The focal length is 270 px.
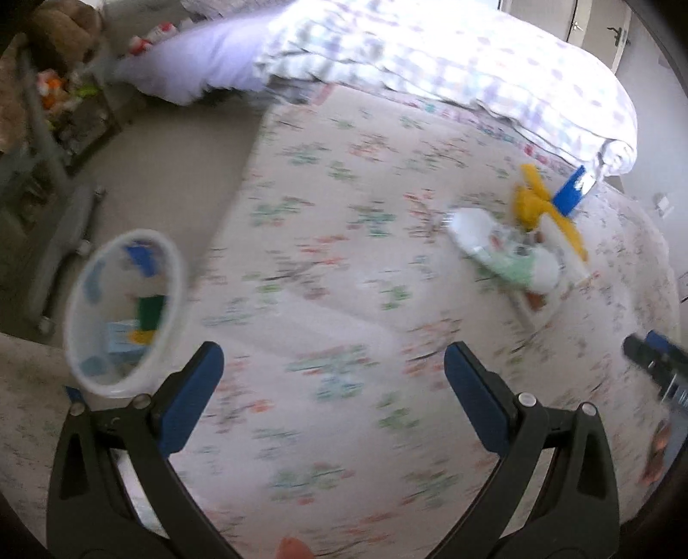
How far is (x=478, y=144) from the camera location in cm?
27.2

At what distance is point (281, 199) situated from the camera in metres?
0.23

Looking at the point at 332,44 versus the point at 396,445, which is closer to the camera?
the point at 396,445

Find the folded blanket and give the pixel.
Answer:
[452,56]

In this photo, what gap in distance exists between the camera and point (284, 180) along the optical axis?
9.62 inches

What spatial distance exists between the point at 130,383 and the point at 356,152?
0.31 metres

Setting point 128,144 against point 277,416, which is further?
point 128,144

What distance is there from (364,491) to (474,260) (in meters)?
0.20

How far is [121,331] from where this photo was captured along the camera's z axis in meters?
0.24

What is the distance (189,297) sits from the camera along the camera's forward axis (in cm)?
19.5

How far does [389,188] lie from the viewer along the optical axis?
23.7 cm

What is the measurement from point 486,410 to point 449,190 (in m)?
0.22

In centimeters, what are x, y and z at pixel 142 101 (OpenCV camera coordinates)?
(-116.7, -103.9, 104.5)

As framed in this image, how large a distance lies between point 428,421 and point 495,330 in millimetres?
86

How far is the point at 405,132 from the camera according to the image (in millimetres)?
276

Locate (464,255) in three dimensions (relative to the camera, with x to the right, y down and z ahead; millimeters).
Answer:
(111, -13, 204)

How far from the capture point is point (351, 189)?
0.777ft

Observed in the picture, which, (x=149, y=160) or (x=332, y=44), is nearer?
(x=332, y=44)
